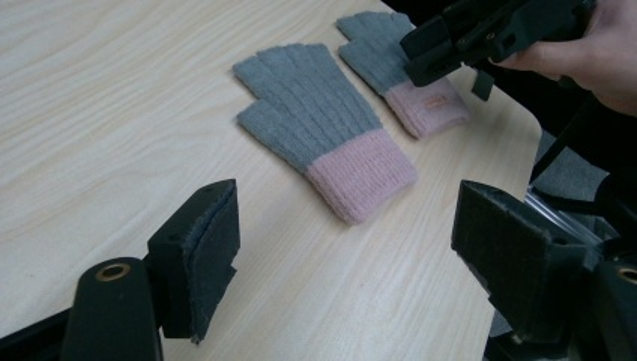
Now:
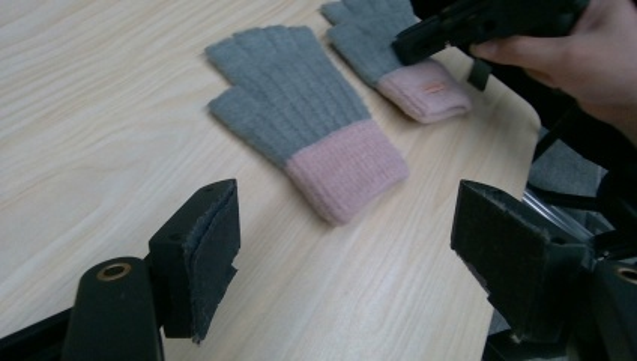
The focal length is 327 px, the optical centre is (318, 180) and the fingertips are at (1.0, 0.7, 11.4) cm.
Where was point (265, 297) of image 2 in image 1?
[290, 287]
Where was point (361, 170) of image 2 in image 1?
[374, 175]
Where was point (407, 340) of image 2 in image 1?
[418, 328]
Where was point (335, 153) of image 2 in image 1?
[350, 159]
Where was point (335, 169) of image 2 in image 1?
[351, 174]
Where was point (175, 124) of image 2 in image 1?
[207, 134]
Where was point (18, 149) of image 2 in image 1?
[78, 157]
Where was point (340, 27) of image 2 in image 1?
[351, 44]
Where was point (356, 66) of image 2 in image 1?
[368, 80]
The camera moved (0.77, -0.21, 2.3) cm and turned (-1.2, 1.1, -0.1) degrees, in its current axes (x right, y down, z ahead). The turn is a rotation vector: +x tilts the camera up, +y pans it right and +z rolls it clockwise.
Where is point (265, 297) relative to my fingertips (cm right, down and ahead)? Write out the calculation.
Match in image 1: (290, 287)
Lens distortion: small
Corrected for the turn = (290, 287) rotated by (1.2, -1.1, 0.1) degrees = (284, 280)
Parallax in x = 284 - 265 = 19 px
Pixels from centre = 284 - 318 = -34 px
Depth = (focal length * move right - pixels from centre * move ahead) / parallax = (327 * 0.77 - (-34) * 2.3) / 19 = (251.79 - (-78.2)) / 19 = 329.99 / 19 = 17.4 cm
Right of the camera = (x - centre x) * depth / focal length = (265 - 318) * 17.4 / 327 = -2.8 cm
Down from the camera = (y - centre y) * depth / focal length = (297 - 180) * 17.4 / 327 = 6.2 cm
Offset = (right, down, depth) - fingertips = (-2.8, 6.2, 17.4) - (1.0, 0.7, 11.4) = (-3.8, 5.5, 6.0) cm
Between the fingers? no
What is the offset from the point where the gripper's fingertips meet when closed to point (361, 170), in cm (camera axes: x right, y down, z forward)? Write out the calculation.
Match in image 1: (374, 175)
Lens distortion: small
Corrected for the turn = (374, 175) rotated by (1.2, -1.1, 0.1) degrees = (368, 168)
Parallax in x = 368 - 361 = 7 px, too small to triangulate
Depth: about 21.1 cm
Right of the camera = (x - centre x) * depth / focal length = (361 - 318) * 21.1 / 327 = 2.8 cm
Down from the camera = (y - centre y) * depth / focal length = (170 - 180) * 21.1 / 327 = -0.6 cm
Offset = (right, down, depth) - fingertips = (2.8, -0.6, 21.1) - (1.0, 0.7, 11.4) = (1.8, -1.3, 9.7) cm
Between the fingers? no
